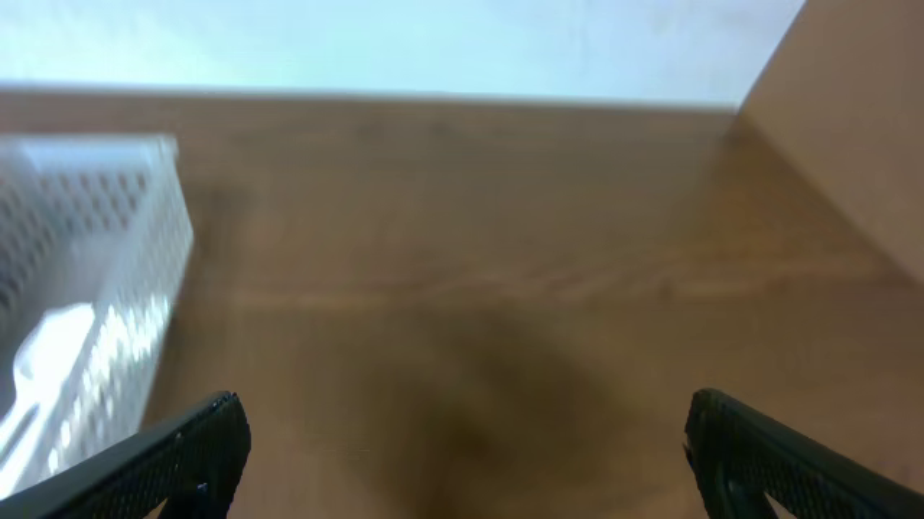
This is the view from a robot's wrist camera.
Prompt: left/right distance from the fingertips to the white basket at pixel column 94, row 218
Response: Just about 30.2 cm to the left.

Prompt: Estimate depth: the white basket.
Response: About 38.3 cm from the camera.

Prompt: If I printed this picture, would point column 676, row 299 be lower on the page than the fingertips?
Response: No.

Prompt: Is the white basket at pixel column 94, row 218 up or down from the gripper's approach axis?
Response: Go down.

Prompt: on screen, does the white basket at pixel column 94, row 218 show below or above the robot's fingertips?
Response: In the shot, the white basket at pixel column 94, row 218 is above the robot's fingertips.

